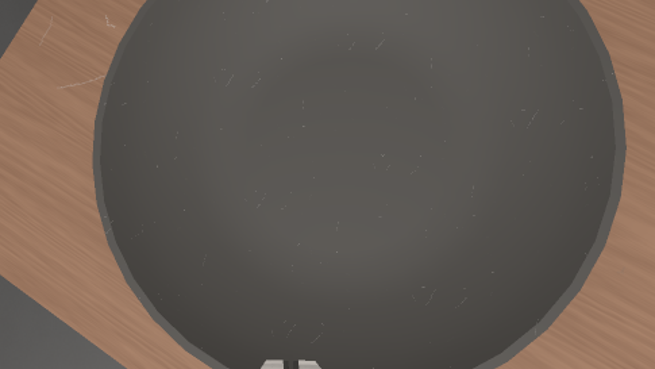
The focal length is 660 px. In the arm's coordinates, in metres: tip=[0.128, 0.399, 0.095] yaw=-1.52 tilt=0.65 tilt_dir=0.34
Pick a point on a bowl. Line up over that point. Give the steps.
Bowl: pixel (359, 146)
Going straight down, the gripper lands at: (327, 344)
Error right in the image ~ 0.012 m
Error up in the image ~ 0.072 m
Image right, in the arm's axes = (cos(yaw), sin(yaw)) = (cos(-1.52), sin(-1.52)) = (0.051, -0.999)
Image up, in the arm's axes = (-sin(yaw), cos(yaw)) = (0.999, 0.051)
Move = error right * image right + error up * image up = 0.012 * (0.051, -0.999) + 0.072 * (0.999, 0.051) = (0.073, -0.008) m
New position = tip + move = (0.128, 0.399) + (0.073, -0.008) = (0.201, 0.391) m
Distance to move = sqrt(0.073**2 + (-0.008)**2) = 0.073 m
Lined up to begin with (within 0.02 m)? 0.073 >= 0.02, so no
